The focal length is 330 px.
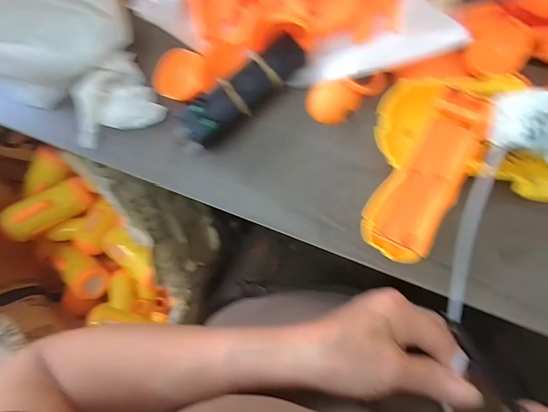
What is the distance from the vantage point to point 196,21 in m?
0.282

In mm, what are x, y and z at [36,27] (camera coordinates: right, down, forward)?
(-187, -141, 263)

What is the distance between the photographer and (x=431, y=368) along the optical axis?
0.202 metres

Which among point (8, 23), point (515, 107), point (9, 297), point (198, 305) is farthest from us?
point (9, 297)

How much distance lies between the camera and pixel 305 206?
26.5cm

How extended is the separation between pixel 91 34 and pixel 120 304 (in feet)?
1.429

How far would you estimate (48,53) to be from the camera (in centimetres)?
27.1

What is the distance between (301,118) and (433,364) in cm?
19.4

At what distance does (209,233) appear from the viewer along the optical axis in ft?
1.401

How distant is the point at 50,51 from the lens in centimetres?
27.1

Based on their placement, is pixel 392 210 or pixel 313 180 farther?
pixel 313 180

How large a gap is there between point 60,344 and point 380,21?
1.100ft

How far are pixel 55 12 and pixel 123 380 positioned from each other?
27.8 cm

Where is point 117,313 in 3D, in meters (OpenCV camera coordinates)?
(-0.260, 0.179, 0.555)

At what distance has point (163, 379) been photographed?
21.7cm

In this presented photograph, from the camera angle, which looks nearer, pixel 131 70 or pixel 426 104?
pixel 426 104

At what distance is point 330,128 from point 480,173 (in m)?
0.109

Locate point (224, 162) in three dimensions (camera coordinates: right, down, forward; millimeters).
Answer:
(-40, -35, 270)

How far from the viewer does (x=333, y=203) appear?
25.9cm

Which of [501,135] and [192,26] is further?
[192,26]

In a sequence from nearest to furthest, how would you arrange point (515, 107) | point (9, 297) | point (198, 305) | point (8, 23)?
1. point (515, 107)
2. point (8, 23)
3. point (198, 305)
4. point (9, 297)

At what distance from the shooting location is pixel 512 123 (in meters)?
0.210

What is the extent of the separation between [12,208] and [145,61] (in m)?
0.437
